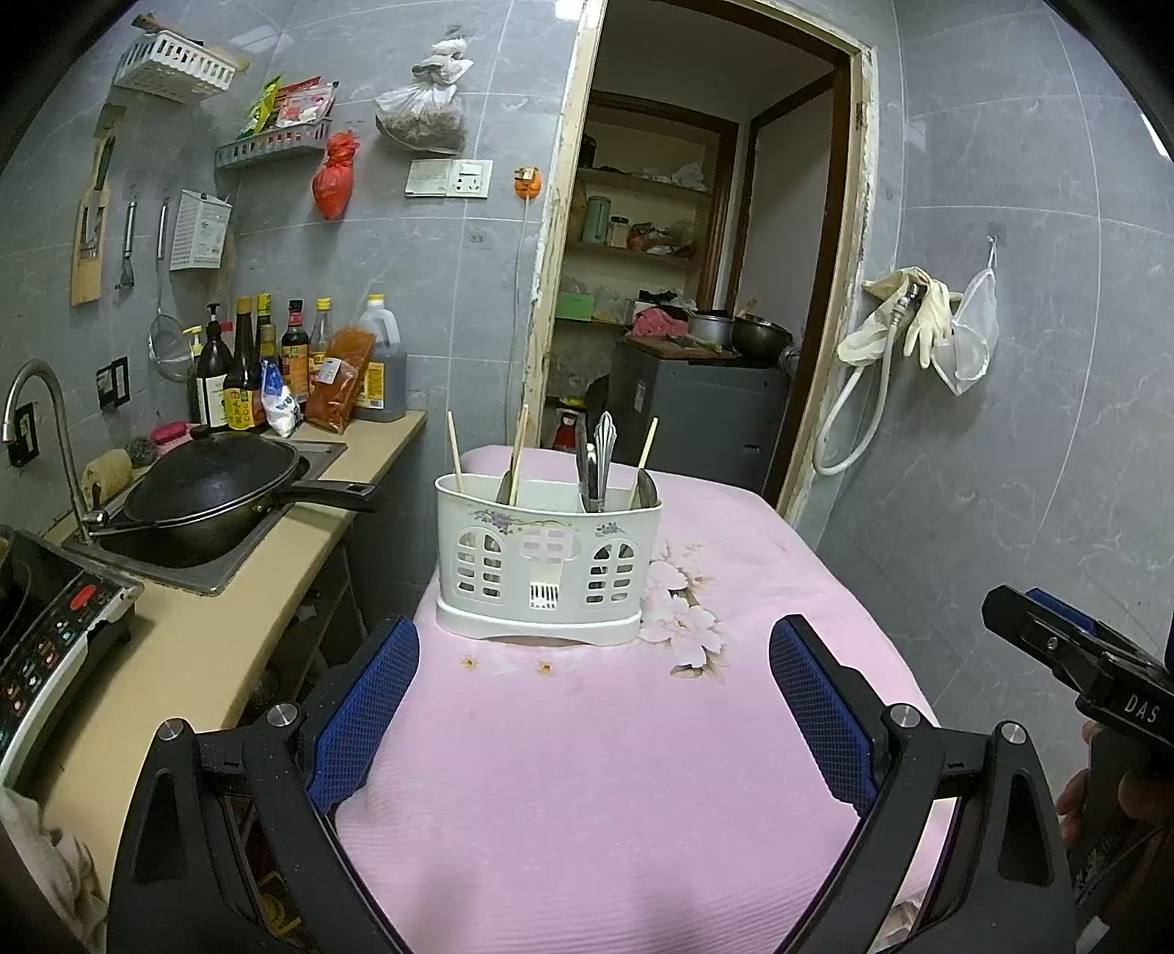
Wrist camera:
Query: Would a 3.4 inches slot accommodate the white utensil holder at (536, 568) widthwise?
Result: No.
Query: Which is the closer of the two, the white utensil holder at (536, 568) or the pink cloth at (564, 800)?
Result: The pink cloth, by the look of it.
